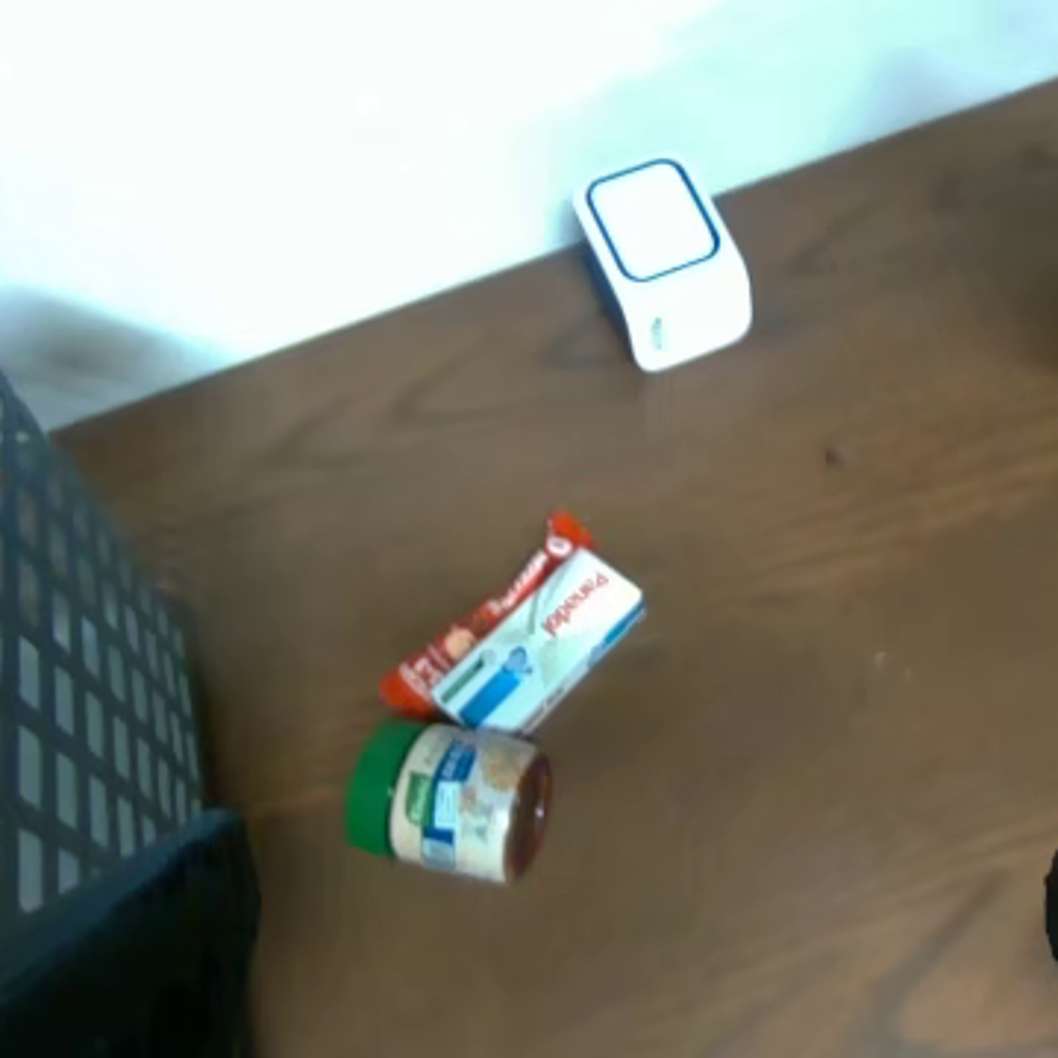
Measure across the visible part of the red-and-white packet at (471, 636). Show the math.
Real size ~ 15.1 cm
Edge pixels: (395, 709), (582, 531)
Apparent size = sqrt((582 - 395)**2 + (709 - 531)**2) = 258 px
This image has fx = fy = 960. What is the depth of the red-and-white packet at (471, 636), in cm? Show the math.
Depth = focal length * real size / apparent size = 960 * 15.1 / 258 = 56.2 cm
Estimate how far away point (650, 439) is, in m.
0.64
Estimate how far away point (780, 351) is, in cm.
66.9
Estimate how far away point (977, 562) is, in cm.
56.6
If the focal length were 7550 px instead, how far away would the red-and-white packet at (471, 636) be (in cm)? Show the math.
Depth = focal length * real size / apparent size = 7550 * 15.1 / 258 = 441.9 cm
